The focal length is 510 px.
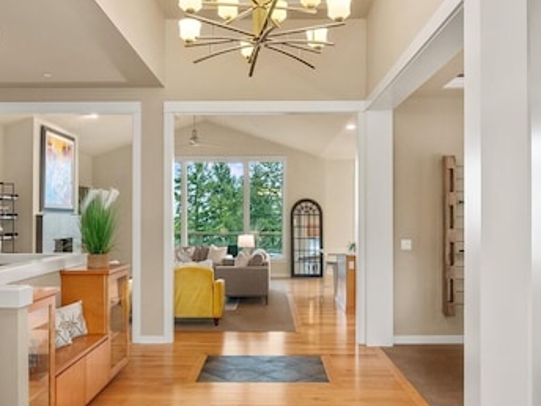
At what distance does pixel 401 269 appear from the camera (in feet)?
18.1

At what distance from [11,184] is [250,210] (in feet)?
17.6

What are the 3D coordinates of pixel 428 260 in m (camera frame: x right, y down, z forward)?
(1.71, 0.63, 5.51)

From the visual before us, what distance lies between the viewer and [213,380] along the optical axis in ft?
13.6

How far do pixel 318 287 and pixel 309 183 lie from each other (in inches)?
121

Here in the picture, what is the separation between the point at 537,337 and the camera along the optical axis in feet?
7.29

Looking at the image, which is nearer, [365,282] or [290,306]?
[365,282]

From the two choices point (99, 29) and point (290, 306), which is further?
point (290, 306)

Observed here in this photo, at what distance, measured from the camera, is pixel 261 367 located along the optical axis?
4.54 meters

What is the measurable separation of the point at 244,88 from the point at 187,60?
674 mm

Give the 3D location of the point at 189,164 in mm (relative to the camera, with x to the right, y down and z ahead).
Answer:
(-1978, -921, 12357)

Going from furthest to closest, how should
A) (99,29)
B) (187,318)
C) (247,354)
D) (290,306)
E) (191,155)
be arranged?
(191,155)
(290,306)
(187,318)
(247,354)
(99,29)

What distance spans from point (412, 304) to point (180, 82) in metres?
3.45

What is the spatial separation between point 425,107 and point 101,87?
3476mm

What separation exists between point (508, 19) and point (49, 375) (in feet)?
9.96

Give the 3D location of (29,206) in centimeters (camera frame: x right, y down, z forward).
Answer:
(-435, 8, 904)

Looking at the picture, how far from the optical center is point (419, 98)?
5.56 meters

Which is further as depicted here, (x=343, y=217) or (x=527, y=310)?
(x=343, y=217)

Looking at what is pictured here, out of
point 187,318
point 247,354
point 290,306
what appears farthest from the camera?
point 290,306

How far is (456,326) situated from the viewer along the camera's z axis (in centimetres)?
549

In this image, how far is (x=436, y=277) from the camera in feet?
18.1

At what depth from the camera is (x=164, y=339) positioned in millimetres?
5333

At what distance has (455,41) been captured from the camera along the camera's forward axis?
10.7 ft
